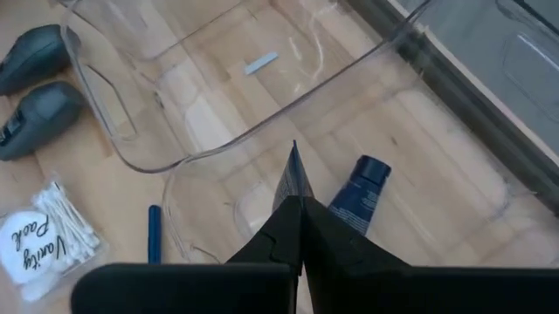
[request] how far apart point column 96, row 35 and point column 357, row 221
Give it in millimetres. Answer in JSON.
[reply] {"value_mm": 371}
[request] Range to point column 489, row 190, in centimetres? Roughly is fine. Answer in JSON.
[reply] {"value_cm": 25}
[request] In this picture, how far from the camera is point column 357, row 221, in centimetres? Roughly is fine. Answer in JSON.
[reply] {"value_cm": 24}
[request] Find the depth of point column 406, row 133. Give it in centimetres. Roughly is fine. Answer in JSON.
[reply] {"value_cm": 27}
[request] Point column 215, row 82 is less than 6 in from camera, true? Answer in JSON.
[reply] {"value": false}
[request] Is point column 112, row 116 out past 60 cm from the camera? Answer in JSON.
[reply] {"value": false}
